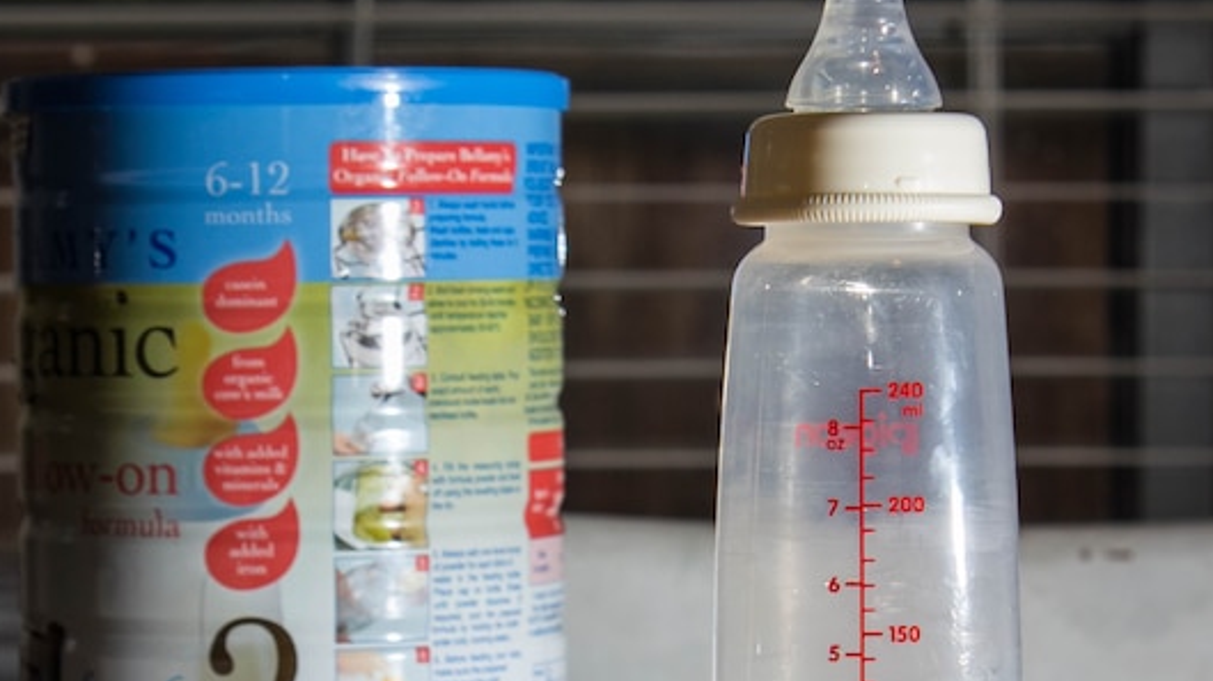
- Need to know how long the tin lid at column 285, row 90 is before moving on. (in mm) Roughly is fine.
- 126mm.
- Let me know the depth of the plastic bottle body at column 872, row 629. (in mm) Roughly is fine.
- 746mm.
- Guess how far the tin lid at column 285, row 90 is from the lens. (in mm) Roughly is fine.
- 871mm.
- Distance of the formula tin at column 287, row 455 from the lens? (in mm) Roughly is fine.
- 871mm.
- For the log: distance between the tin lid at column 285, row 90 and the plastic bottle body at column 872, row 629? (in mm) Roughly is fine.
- 208mm.
